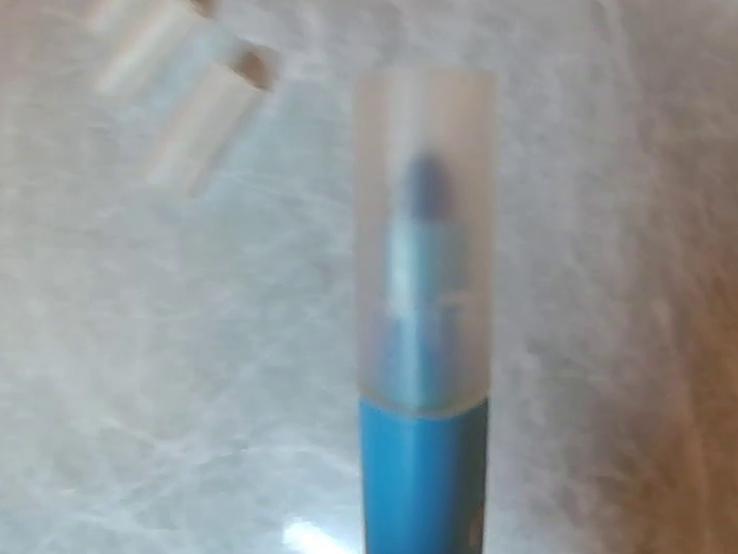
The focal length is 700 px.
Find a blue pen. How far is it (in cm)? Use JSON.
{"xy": [426, 147], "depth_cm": 7.0}
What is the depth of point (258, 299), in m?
0.164
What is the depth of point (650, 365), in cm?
12.7
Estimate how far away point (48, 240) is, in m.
0.201
